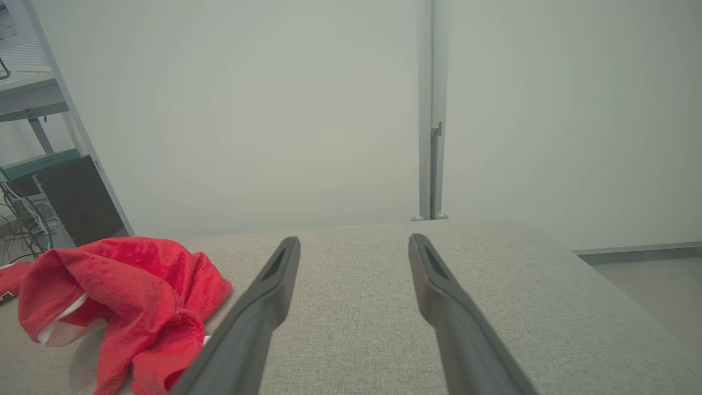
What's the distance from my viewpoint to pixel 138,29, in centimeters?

63.1

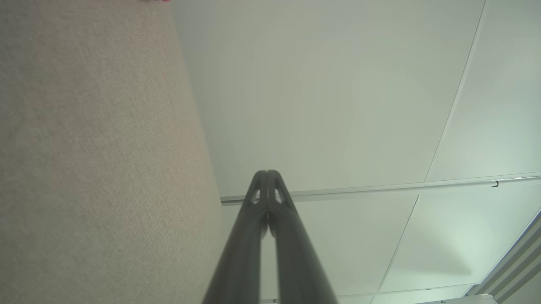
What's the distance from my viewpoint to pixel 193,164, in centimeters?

37.6

